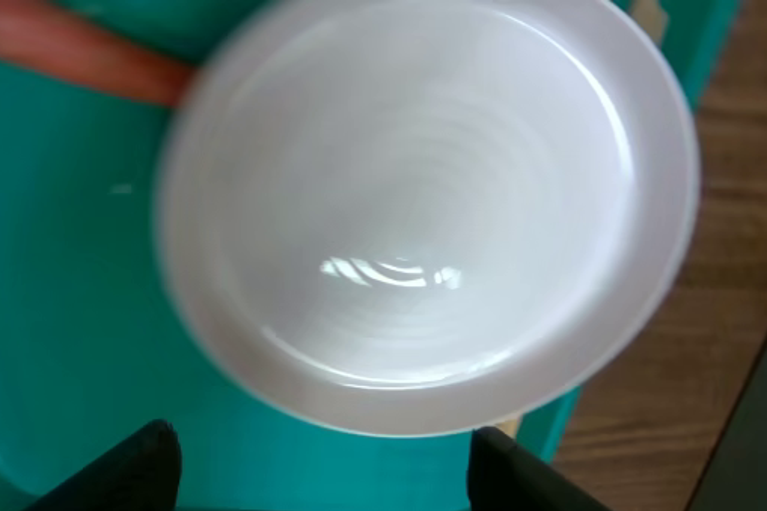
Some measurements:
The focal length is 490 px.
Along the line the hand is pointing, how far ahead of the fingertips does the white bowl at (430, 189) lie, in centimeters?
11.4 centimetres.

Distance, please: fingertips to the carrot. (in centimeters)
14.9 centimetres.

Q: in the gripper's own frame, how should the end effector translate to align with the white bowl, in centimeters?
Right: 4.1 centimetres, up: 1.8 centimetres.

